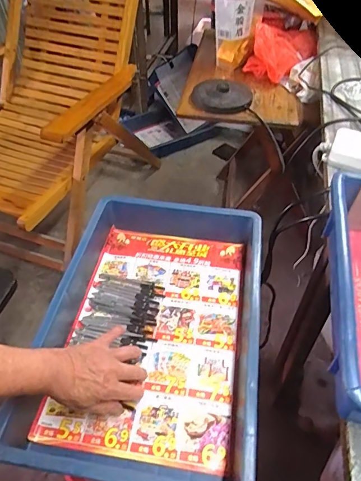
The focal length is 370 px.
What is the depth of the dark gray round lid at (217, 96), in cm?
91.3
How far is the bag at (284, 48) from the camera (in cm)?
99.0
